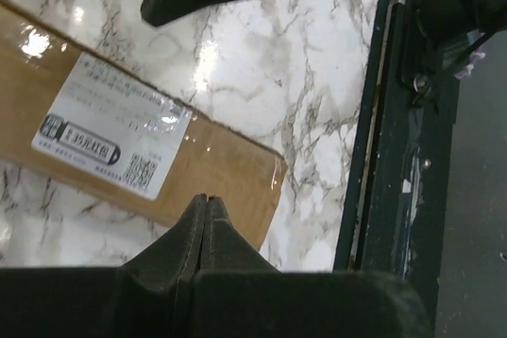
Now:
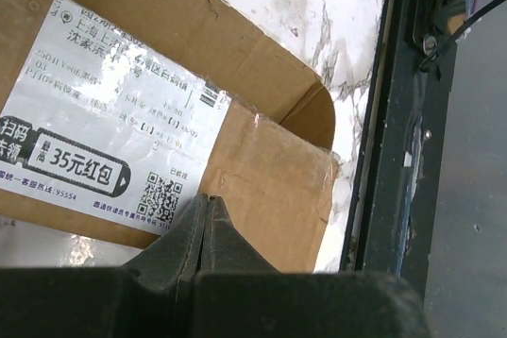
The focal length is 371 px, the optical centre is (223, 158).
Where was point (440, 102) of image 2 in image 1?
[441, 133]
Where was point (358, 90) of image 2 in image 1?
[345, 126]
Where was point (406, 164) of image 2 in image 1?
[405, 191]
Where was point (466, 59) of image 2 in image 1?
[473, 93]
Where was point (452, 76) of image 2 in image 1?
[455, 109]
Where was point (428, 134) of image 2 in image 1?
[427, 163]
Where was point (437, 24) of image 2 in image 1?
[428, 65]
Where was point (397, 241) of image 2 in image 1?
[399, 261]
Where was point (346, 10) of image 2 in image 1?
[330, 62]
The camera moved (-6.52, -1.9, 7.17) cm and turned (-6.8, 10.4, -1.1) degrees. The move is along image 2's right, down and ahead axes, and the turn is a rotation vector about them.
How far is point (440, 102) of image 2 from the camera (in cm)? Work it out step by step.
Match in image 1: (441, 133)
Lens distortion: small
With the camera's turn undone = (441, 133) rotated by (6.8, -10.4, 1.1) degrees = (361, 95)
Disparity in x = 361 - 440 = -79 px
Pixels from centre = 361 - 223 = 138 px
Depth = (focal length × move right - pixels from centre × move ahead) / disparity = (371 × (-6.52) - 138 × 7.17) / (-79) = (-2418.92 - 989.46) / (-79) = -3408.38 / (-79) = 43.1 cm
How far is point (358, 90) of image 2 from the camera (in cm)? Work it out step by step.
Match in image 1: (345, 126)
Lens distortion: small
With the camera's turn undone = (345, 126) rotated by (6.8, -10.4, 1.1) degrees = (276, 85)
Disparity in x = 276 - 358 = -82 px
Pixels from centre = 276 - 223 = 53 px
Depth = (focal length × move right - pixels from centre × move ahead) / disparity = (371 × (-6.52) - 53 × 7.17) / (-82) = (-2418.92 - 380.01) / (-82) = -2798.93 / (-82) = 34.1 cm
